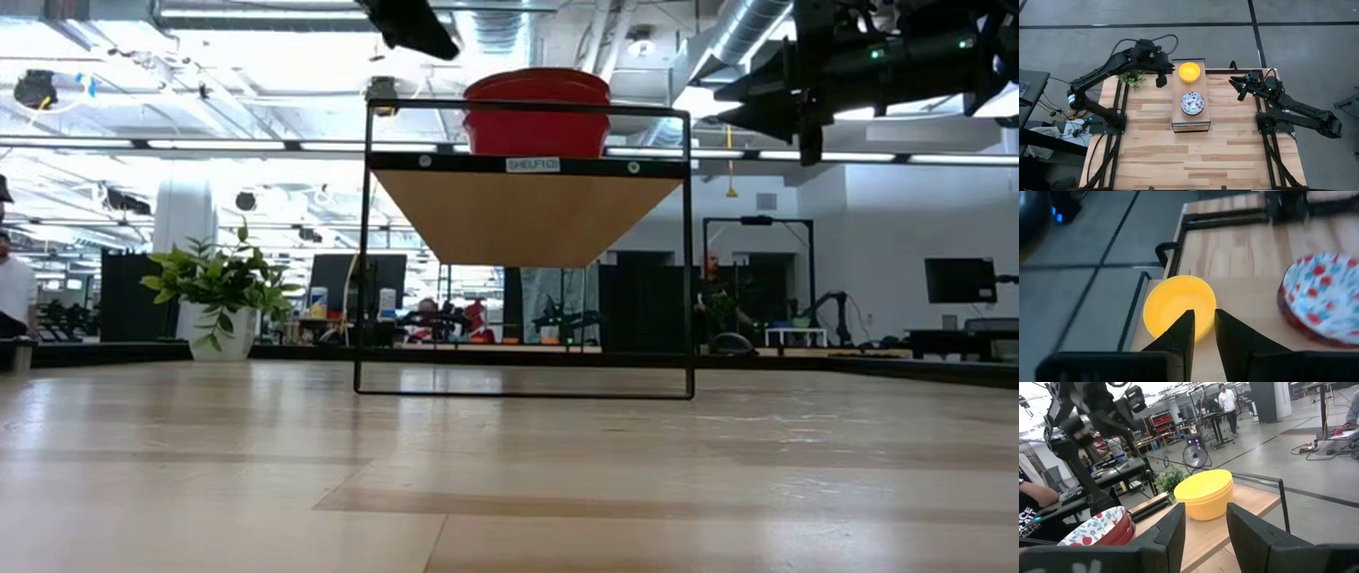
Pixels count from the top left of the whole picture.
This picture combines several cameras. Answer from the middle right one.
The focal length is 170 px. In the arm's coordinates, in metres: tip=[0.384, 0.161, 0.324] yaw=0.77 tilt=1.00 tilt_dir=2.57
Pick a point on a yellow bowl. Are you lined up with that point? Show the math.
Yellow bowl: at (1178, 305)
Going straight down, the gripper lands at: (1248, 380)
Gap right in the image ≈ -0.089 m
Gap up in the image ≈ 0.108 m
Image right, in the arm's axes = (cos(yaw), sin(yaw)) = (cos(0.77), sin(0.77)) = (0.718, 0.696)
Image up, in the arm's axes = (-sin(yaw), cos(yaw)) = (-0.696, 0.718)
Move = gap right · image right + gap up · image up = -0.089 · (0.718, 0.696) + 0.108 · (-0.696, 0.718) = (-0.139, 0.016) m
Target = tip + move = (0.384, 0.161) + (-0.139, 0.016) = (0.245, 0.177) m
Length of the move = √((-0.139)² + 0.016²) = 0.140 m
Lined up (within 0.02 m)? 0.140 ≥ 0.02, so no
